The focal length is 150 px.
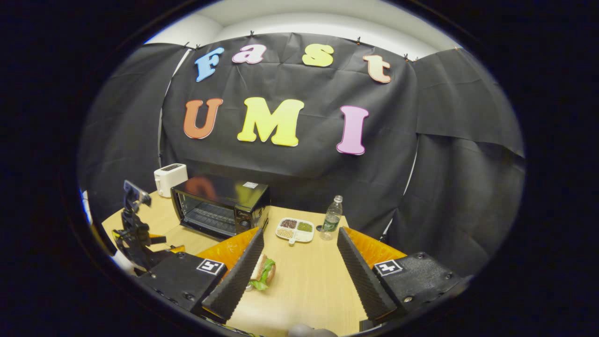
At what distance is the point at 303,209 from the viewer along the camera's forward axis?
0.859 meters

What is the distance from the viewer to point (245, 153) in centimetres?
79.5

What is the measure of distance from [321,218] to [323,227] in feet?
0.496

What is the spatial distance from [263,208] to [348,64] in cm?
98.1

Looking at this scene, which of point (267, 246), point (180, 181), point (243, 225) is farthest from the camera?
point (180, 181)

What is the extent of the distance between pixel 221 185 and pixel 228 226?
182 mm

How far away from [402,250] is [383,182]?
511 mm

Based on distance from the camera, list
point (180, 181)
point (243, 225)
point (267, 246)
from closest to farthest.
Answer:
point (243, 225) < point (267, 246) < point (180, 181)

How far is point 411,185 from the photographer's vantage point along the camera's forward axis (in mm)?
717

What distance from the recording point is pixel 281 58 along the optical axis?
2.143 feet

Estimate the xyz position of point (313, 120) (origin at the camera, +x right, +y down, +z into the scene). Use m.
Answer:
(0.068, -0.295, 0.742)

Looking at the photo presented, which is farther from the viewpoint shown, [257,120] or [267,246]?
[257,120]

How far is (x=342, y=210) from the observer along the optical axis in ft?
2.781

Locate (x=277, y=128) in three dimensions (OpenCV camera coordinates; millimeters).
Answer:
(-120, -259, 764)

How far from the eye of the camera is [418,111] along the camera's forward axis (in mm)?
641

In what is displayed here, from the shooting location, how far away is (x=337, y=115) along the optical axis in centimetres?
72.5

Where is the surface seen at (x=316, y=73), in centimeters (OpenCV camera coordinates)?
(8.9, -62.2, 67.4)

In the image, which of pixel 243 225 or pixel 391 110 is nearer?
pixel 243 225

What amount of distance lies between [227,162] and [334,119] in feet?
2.155

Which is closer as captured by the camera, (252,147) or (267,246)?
(267,246)

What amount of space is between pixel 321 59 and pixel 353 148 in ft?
2.111

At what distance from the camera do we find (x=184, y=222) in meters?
0.425

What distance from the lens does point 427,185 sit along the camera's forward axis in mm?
581
